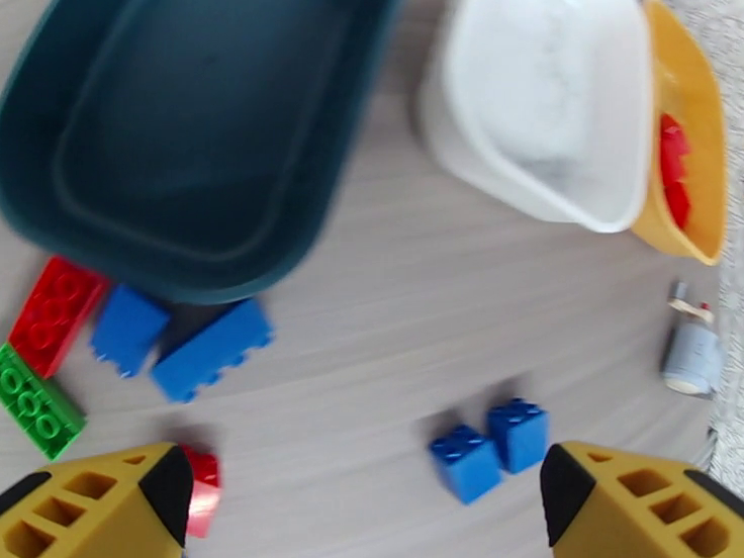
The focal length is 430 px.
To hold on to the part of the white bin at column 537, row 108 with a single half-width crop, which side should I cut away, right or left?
left
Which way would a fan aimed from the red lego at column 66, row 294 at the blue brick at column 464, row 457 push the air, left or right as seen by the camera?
right
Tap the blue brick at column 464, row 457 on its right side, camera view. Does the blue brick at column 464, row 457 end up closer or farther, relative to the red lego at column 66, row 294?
closer
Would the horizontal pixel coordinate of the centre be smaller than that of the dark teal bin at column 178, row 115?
no
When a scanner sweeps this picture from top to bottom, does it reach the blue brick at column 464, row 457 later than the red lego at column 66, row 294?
yes
